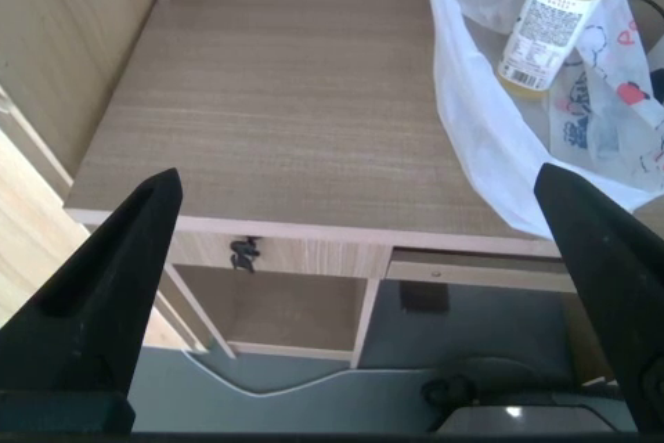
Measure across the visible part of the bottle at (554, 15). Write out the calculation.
Physical span ≈ 5.9 cm
Endpoints: (525, 0), (582, 29)
Span in the image = √((582 - 525)² + (29 - 0)²) = 64 px
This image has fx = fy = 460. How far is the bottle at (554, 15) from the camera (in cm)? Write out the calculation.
Distance from the camera = focal length × physical span / span in the image = 460 × 5.9 / 64 = 42.4 cm
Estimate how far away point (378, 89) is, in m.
0.513
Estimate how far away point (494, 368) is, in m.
1.039
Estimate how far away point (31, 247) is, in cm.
58.5
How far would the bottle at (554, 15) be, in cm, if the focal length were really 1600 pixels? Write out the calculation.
Distance from the camera = focal length × physical span / span in the image = 1600 × 5.9 / 64 = 147.5 cm
